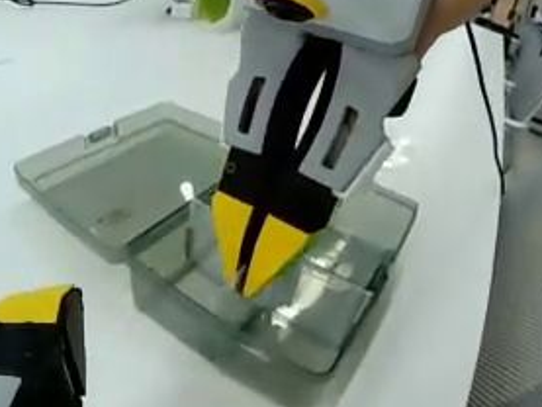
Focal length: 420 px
the point at (468, 73) distance from lens = 775 mm
measured depth of the point at (357, 137) = 160 mm
range delta the point at (200, 128) minus the lid seen at (98, 175) = 71 mm
the point at (155, 51) vs the point at (386, 151) nearer = the point at (386, 151)
the point at (204, 355) observed depth = 209 mm
